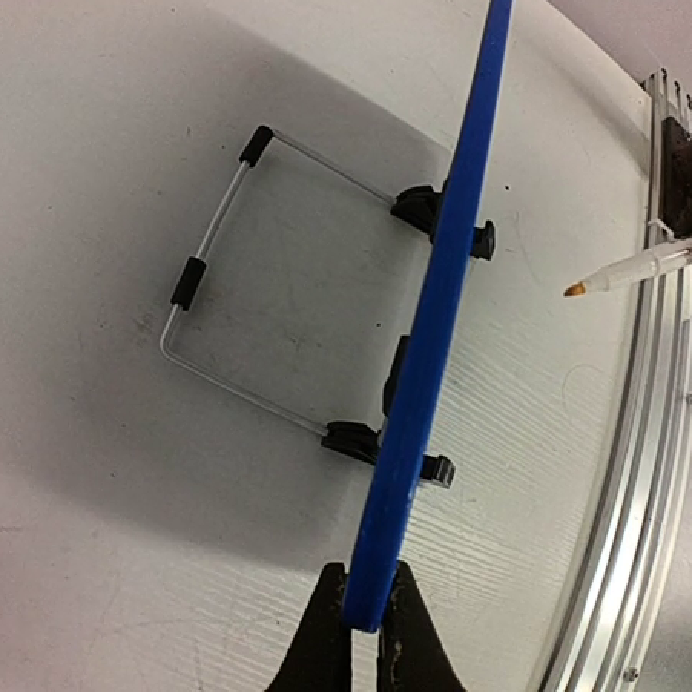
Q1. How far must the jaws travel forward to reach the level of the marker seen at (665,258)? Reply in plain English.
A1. Looking down the gripper's axis, the fingertips are behind the marker seen at (665,258) by 3.4 inches.

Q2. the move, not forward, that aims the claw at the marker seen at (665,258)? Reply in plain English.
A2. The in-plane displacement between the gripper axis and the marker seen at (665,258) amounts to 3.9 inches right and 1.4 inches up.

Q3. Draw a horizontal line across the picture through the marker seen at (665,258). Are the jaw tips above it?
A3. No.

